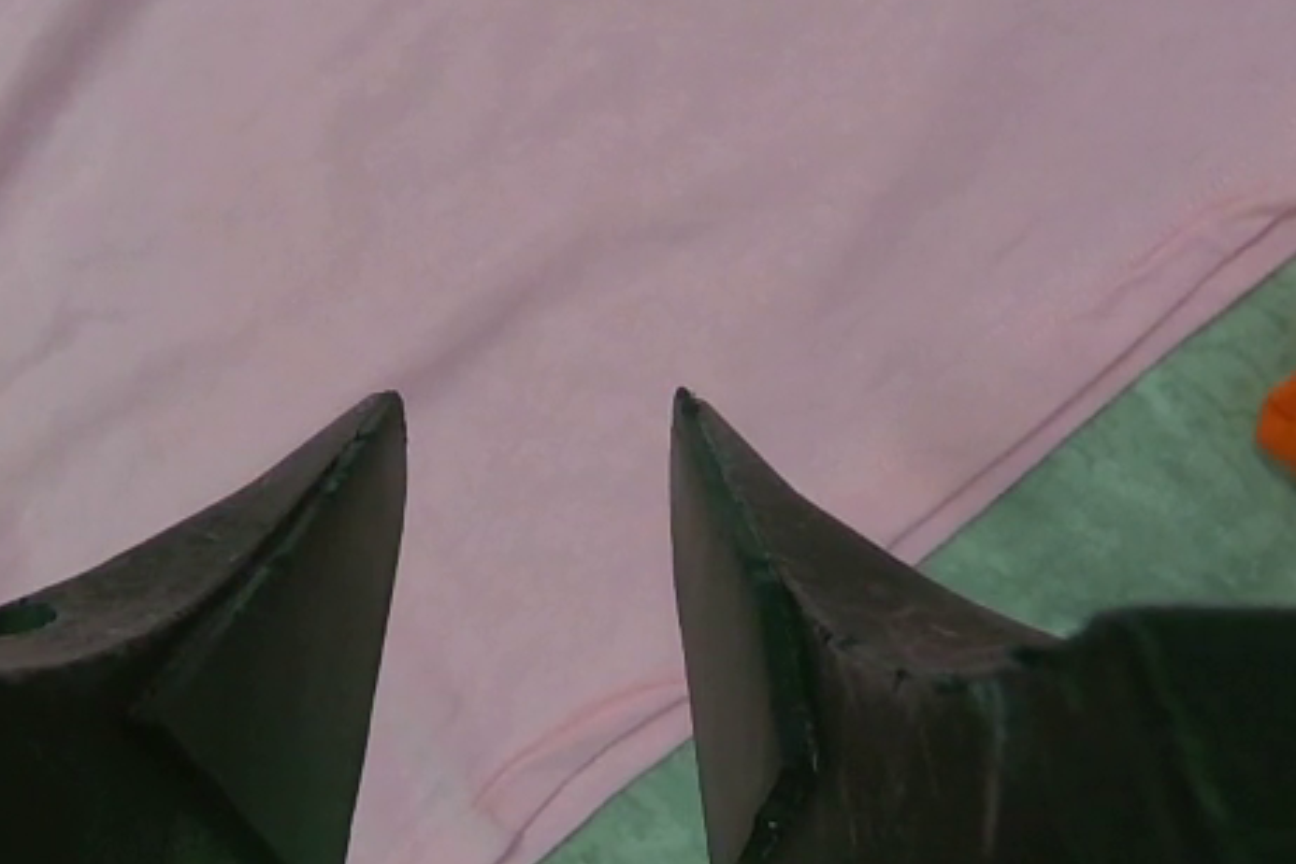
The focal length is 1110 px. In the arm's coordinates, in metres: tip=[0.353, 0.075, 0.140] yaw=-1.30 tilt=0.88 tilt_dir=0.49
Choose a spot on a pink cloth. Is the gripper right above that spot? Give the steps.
Pink cloth: pixel (203, 32)
Where the gripper would land: (692, 351)
Offset right in the image ≈ -0.136 m
Offset up in the image ≈ 0.086 m
Image right, in the arm's axes = (cos(yaw), sin(yaw)) = (cos(-1.30), sin(-1.30)) = (0.267, -0.964)
Image up, in the arm's axes = (-sin(yaw), cos(yaw)) = (0.964, 0.267)
Move = offset right · image right + offset up · image up = -0.136 · (0.267, -0.964) + 0.086 · (0.964, 0.267) = (0.047, 0.154) m
Target = tip + move = (0.353, 0.075) + (0.047, 0.154) = (0.400, 0.229) m
Length of the move = √(0.047² + 0.154²) = 0.161 m
Lined up (within 0.02 m)? 0.161 ≥ 0.02, so no
